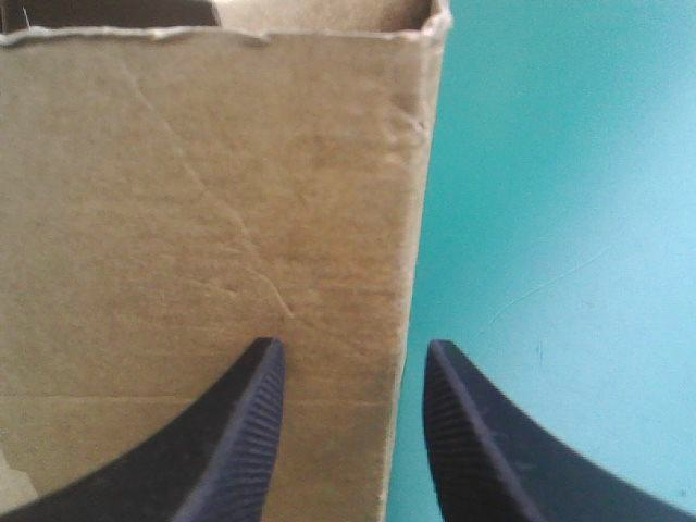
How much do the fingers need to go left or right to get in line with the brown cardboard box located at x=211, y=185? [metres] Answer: left by 0.028 m
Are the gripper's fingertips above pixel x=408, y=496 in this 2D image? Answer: yes
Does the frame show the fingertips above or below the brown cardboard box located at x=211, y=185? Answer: below
